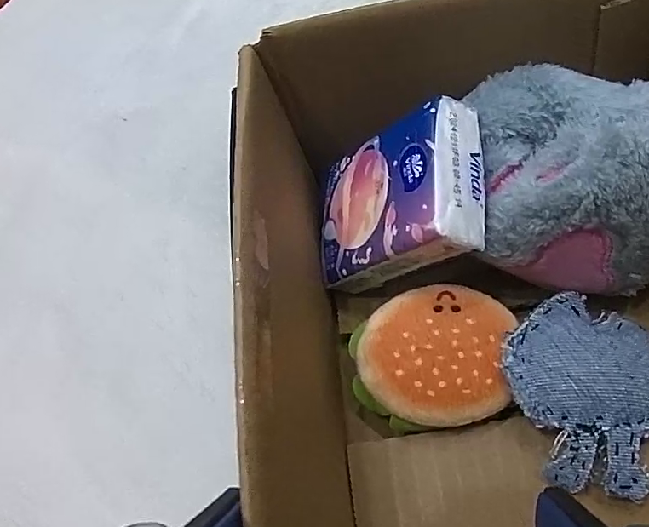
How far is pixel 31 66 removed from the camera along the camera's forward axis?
0.460 m

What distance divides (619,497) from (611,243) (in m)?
0.085

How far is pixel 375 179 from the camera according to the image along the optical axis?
221 mm

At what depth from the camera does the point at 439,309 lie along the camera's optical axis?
0.696ft

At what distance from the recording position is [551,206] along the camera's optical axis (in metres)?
0.182

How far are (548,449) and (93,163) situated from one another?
303 millimetres

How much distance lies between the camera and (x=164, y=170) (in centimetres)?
34.3

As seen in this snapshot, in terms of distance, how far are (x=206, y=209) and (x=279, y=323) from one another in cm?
15.2

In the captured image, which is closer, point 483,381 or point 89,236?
point 483,381

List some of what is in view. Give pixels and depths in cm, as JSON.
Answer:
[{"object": "denim toy", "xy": [594, 384], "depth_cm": 18.4}, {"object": "white cloth", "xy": [23, 205], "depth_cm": 37.3}, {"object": "blue tissue pack", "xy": [398, 197], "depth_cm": 20.6}, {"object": "burger plush", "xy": [436, 367], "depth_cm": 20.4}]

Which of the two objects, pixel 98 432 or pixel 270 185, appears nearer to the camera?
pixel 270 185

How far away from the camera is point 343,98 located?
0.767 ft

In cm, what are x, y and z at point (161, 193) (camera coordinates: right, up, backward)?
(-8.8, 3.9, -33.5)

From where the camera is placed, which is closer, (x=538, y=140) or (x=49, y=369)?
(x=538, y=140)

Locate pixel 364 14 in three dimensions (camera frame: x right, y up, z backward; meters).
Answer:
(0.012, 0.085, -0.205)

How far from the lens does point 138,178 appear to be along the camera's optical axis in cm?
34.7

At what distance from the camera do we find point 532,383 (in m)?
0.191

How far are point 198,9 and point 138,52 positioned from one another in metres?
0.051
